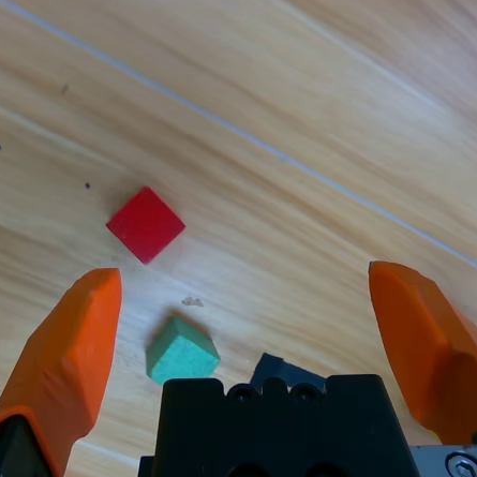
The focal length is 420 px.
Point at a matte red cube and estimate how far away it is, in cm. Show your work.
Position in the image: (146, 224)
Edges: (125, 204), (167, 246)
Size in the image = √((167 − 125)² + (246 − 204)²) = 59 px
True size ≈ 4.0 cm
Depth = focal length × true size ÷ size in the image = 420 × 4.0 ÷ 59 = 28.5 cm
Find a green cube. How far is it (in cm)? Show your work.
Position in the image: (181, 353)
Edges: (162, 384), (201, 332)
Size in the image = √((201 − 162)² + (384 − 332)²) = 65 px
True size ≈ 5.1 cm
Depth = focal length × true size ÷ size in the image = 420 × 5.1 ÷ 65 = 33.0 cm
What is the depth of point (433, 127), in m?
0.36
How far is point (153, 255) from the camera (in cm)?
29.2
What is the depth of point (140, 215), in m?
0.29
